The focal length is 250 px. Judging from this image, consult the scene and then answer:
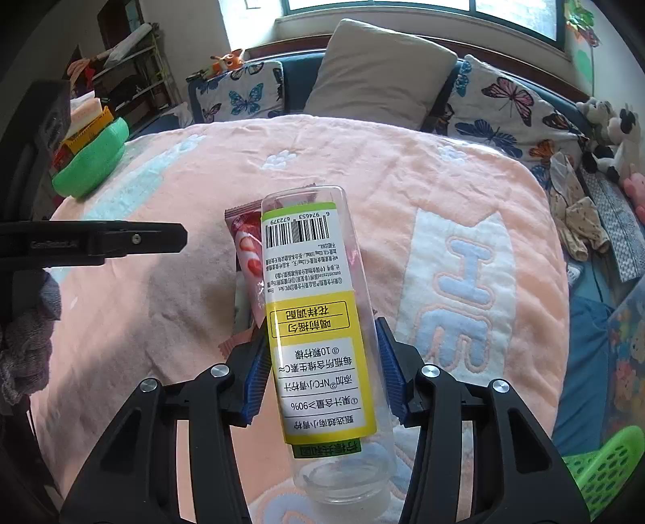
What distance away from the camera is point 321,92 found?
2.805ft

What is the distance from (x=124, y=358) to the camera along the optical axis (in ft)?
0.50

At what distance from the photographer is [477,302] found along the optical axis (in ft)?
0.50

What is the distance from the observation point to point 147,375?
14.4cm

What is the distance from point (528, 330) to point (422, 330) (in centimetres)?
8.6

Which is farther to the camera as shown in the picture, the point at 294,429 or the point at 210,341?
the point at 210,341

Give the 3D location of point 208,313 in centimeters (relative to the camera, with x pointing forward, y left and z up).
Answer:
(17.2, 8.8, -4.1)

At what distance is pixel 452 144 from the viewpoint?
28.0 centimetres

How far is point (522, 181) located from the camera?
21.6 cm

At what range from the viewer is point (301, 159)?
0.28m

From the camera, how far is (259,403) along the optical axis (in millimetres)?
76

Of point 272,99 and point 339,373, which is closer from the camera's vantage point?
point 339,373

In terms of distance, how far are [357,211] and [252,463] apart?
210 mm

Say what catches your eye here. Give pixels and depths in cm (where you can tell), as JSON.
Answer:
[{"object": "pink blanket", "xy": [161, 302], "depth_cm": 18.3}, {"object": "clear empty plastic bottle", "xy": [315, 302]}, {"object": "pink strawberry snack wrapper", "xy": [246, 238], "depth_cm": 17.6}, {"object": "green basket", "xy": [93, 165]}]

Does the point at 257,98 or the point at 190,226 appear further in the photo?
the point at 257,98

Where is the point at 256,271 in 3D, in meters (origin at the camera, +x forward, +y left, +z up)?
(0.161, 0.045, -0.007)

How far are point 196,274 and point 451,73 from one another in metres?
1.03

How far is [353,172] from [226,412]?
244mm
